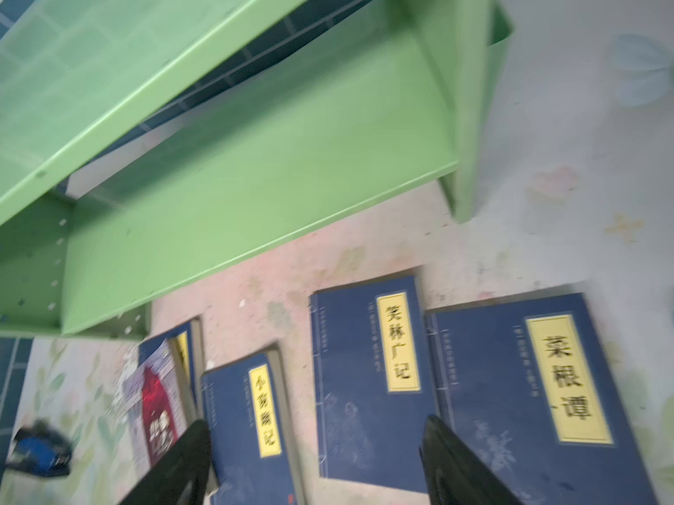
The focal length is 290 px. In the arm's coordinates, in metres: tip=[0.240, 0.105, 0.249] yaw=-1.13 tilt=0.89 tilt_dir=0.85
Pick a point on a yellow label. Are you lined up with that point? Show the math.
Yellow label: pixel (576, 407)
Going straight down, the gripper lands at: (409, 392)
Gap right in the image ~ 0.128 m
Gap up in the image ~ -0.007 m
Image right, in the arm's axes = (cos(yaw), sin(yaw)) = (cos(-1.13), sin(-1.13)) = (0.427, -0.904)
Image up, in the arm's axes = (-sin(yaw), cos(yaw)) = (0.904, 0.427)
Move = gap right * image right + gap up * image up = 0.128 * (0.427, -0.904) + (-0.007) * (0.904, 0.427) = (0.048, -0.119) m
Goal = tip + move = (0.240, 0.105) + (0.048, -0.119) = (0.288, -0.014) m
Length of the move = sqrt(0.048**2 + (-0.119)**2) = 0.128 m
Lined up (within 0.02 m)? 0.128 >= 0.02, so no
